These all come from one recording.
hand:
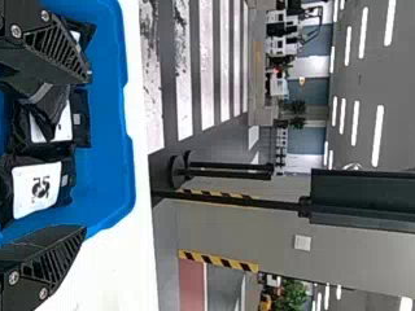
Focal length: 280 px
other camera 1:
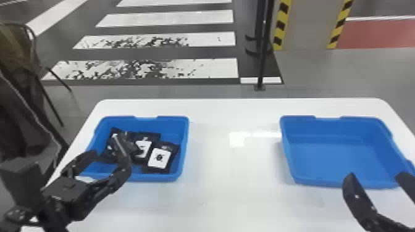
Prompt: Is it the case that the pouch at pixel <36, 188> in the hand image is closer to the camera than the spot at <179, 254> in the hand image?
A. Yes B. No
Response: A. Yes

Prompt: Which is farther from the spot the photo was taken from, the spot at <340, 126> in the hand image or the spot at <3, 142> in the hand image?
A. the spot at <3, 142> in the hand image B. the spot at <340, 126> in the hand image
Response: B. the spot at <340, 126> in the hand image

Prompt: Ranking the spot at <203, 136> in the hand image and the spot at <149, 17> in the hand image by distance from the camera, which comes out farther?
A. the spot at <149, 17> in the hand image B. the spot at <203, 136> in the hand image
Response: B. the spot at <203, 136> in the hand image

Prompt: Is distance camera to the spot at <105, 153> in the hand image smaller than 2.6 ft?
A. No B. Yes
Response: B. Yes

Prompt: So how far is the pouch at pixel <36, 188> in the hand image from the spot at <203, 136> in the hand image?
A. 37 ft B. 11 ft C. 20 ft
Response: B. 11 ft

